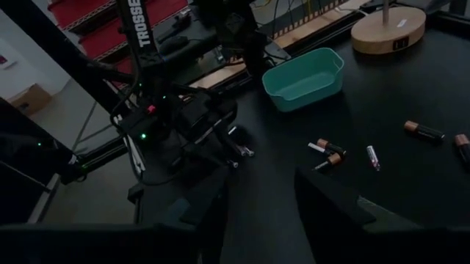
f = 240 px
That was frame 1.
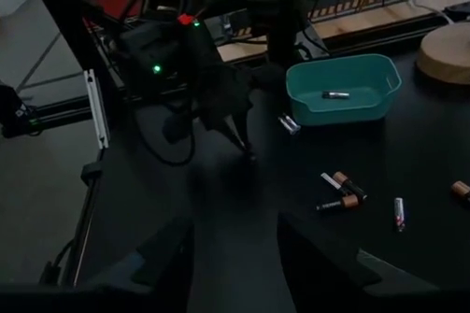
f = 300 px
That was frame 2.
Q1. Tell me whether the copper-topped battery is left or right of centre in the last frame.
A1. right

